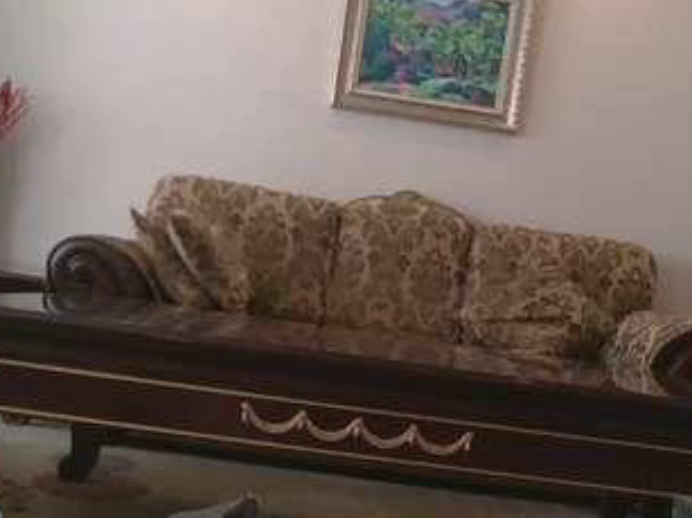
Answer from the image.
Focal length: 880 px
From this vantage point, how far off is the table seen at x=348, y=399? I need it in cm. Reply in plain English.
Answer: In camera coordinates, the table seen at x=348, y=399 has a depth of 169.8 centimetres.
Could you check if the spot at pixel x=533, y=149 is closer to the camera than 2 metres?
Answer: No
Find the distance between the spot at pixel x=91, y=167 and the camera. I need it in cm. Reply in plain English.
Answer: Relative to the camera, the spot at pixel x=91, y=167 sits at a depth of 385.1 centimetres.
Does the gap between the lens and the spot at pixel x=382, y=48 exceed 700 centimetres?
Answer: No
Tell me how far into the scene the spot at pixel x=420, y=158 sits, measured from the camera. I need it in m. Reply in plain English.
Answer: Measured from the camera, the spot at pixel x=420, y=158 is 3.791 metres away.
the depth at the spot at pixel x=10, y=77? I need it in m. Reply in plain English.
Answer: The distance between the lens and the spot at pixel x=10, y=77 is 3.873 metres.
